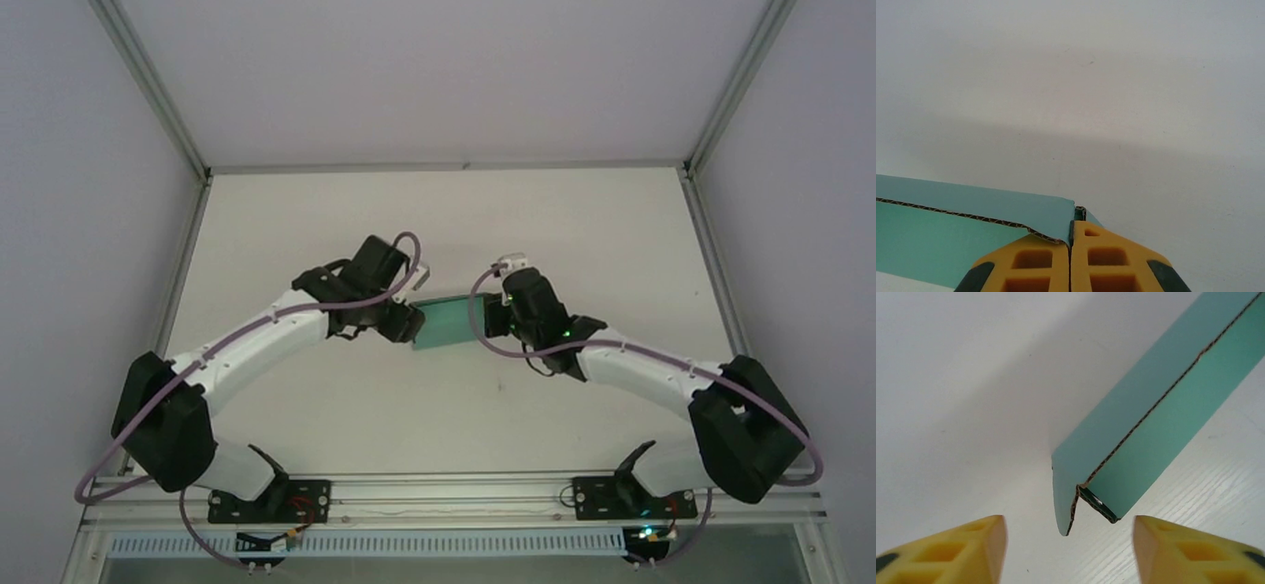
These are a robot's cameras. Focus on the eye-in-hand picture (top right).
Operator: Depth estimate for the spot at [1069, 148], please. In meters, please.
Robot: About 0.229m.
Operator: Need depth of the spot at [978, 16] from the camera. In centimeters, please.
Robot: About 35.1cm.
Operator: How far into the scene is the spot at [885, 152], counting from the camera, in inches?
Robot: About 10.6in.
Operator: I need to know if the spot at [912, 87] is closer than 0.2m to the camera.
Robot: No.
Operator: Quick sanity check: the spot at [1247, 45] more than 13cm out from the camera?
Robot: Yes.
